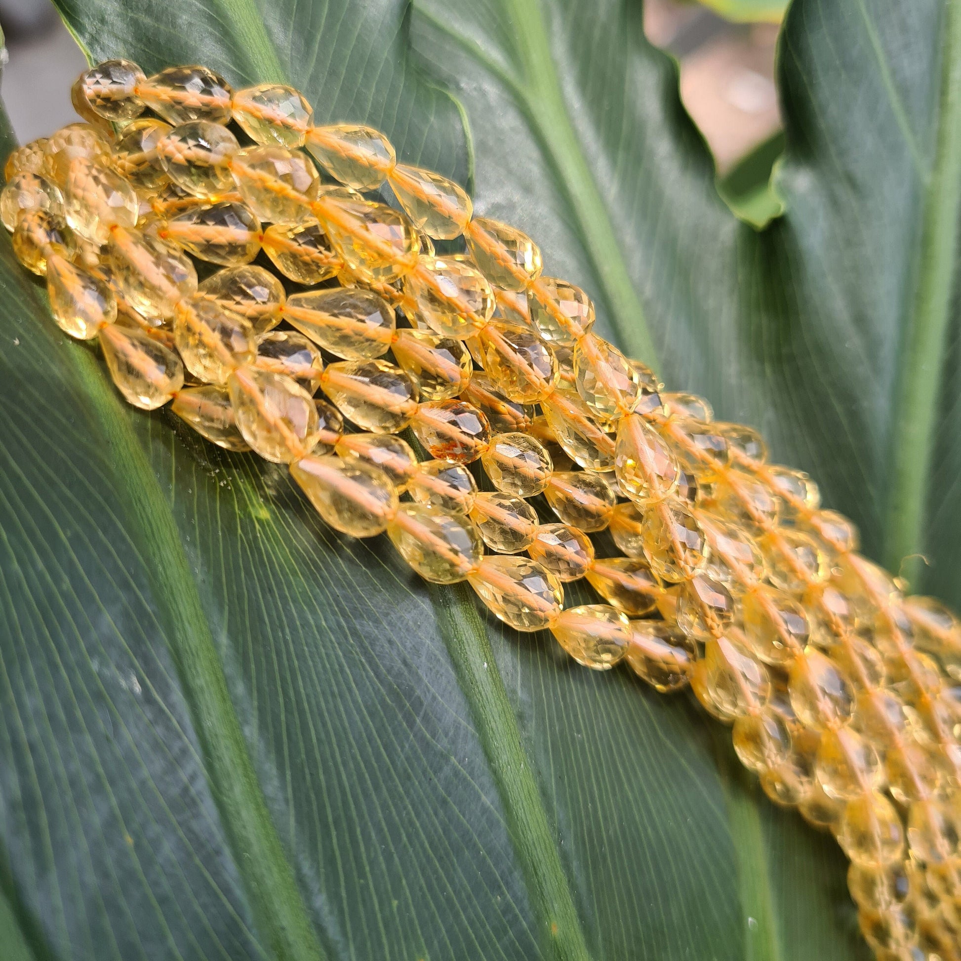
**Question:** At what distance from the camera does the faceted teardrop bead @ (343, 321) appear?
A) 24 centimeters
B) 12 centimeters
C) 6 centimeters
**Answer:** B)

**Question:** What's the distance from my viewpoint to pixel (110, 505)?
A) 8 centimeters
B) 11 centimeters
**Answer:** B)

**Question:** Report the depth value at pixel (541, 87).
A) 15 centimeters
B) 11 centimeters
**Answer:** A)

**Question:** Does pixel (248, 42) fall at a range of less than 20 centimeters from the camera?
A) Yes
B) No
**Answer:** A)

